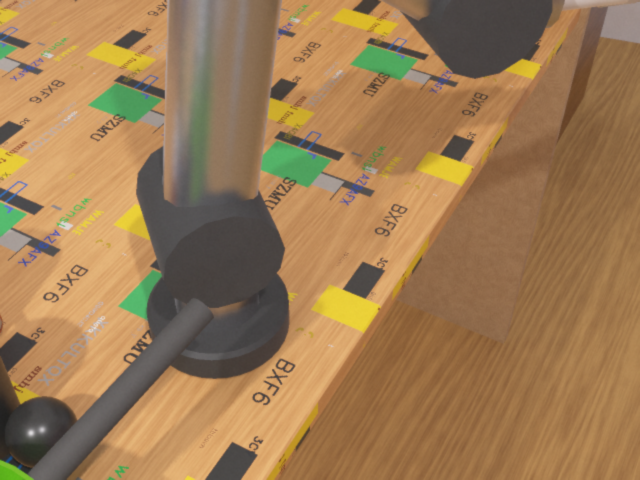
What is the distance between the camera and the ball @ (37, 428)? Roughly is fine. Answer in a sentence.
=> I'd estimate 0.66 m.
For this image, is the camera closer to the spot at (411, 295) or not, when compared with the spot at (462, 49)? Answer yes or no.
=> no
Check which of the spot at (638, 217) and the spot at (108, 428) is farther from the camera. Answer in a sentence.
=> The spot at (638, 217) is more distant.
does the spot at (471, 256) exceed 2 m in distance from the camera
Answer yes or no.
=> no
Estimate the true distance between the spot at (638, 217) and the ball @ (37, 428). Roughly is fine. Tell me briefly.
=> Looks like 1.73 m.
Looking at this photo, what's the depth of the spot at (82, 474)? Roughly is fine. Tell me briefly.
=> Estimated at 0.69 m.
